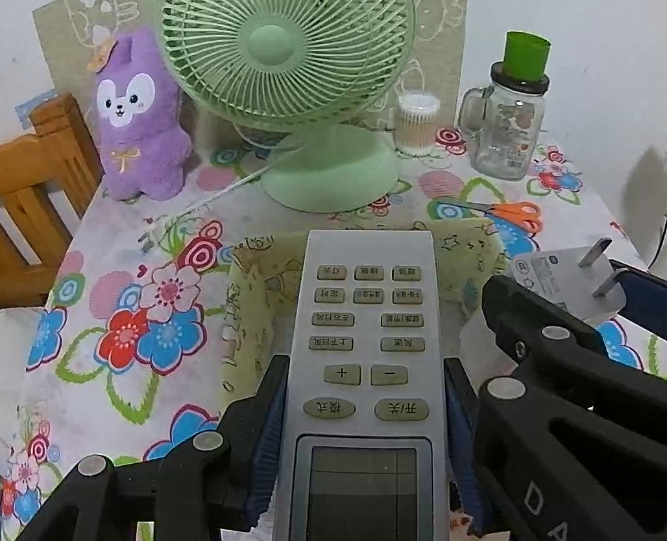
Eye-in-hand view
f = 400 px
- What depth does the camera see the spot at <133, 372> at?
- 33.5cm
- Say which is more distant from the camera: the spot at <100, 247> or the spot at <297, 385>.
- the spot at <100, 247>
- distance camera the spot at <605, 439>
- 4.7cm
